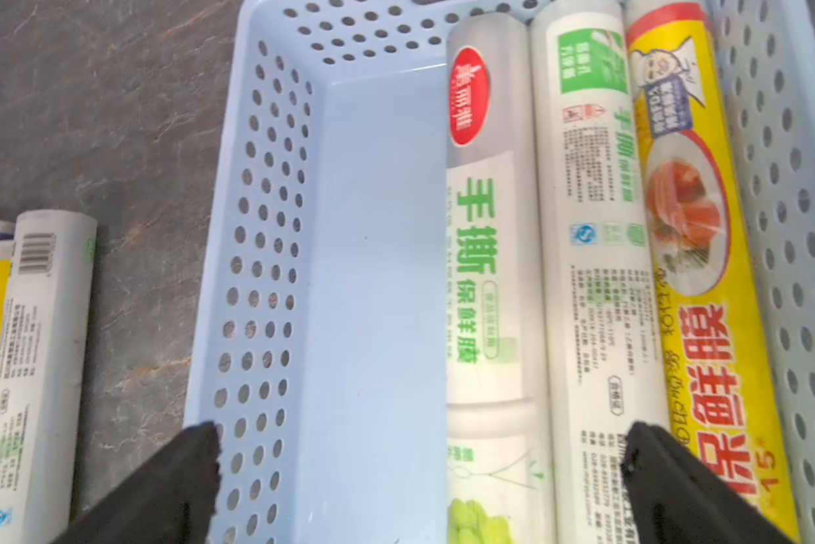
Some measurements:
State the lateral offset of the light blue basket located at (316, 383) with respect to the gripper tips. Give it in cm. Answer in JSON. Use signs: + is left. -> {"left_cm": 6.1}
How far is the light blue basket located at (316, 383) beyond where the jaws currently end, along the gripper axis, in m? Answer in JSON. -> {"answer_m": 0.130}
